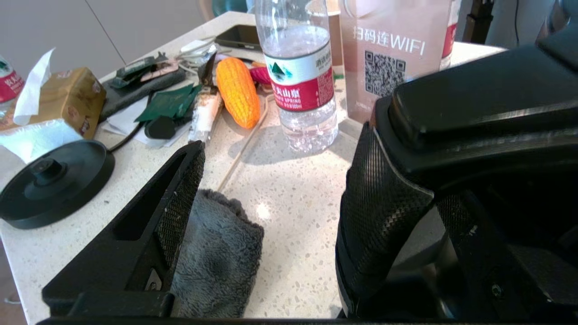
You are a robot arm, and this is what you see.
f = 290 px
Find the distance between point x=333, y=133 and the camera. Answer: I'd say 32.7 cm.
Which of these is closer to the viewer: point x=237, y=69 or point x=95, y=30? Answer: Looks like point x=237, y=69.
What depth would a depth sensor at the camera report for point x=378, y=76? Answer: 27.6 cm, roughly.
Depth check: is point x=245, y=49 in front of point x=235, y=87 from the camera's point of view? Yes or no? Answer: no
